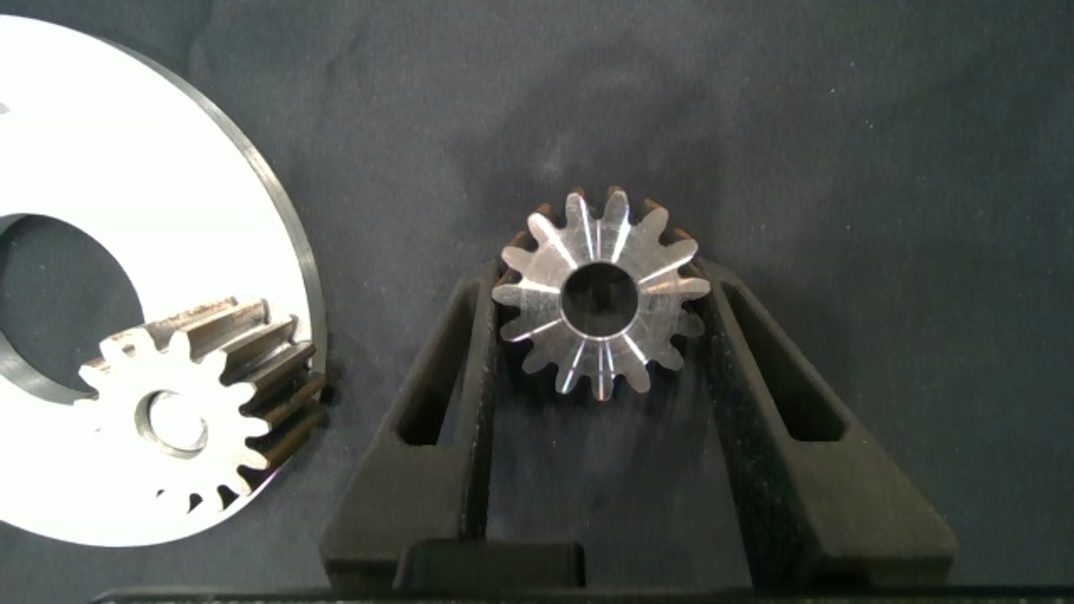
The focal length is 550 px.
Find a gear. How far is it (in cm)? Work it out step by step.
Pixel: (601, 291)
Opposite edges: (580, 193), (619, 372)
Size in pixels = √((619 − 580)² + (372 − 193)²) = 183 px
True size ≈ 3.7 cm
Distance from the camera = focal length × true size ÷ size in pixels = 550 × 3.7 ÷ 183 = 11.1 cm
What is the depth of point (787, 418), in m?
0.091
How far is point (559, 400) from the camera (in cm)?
13.8
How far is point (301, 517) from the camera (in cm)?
15.5
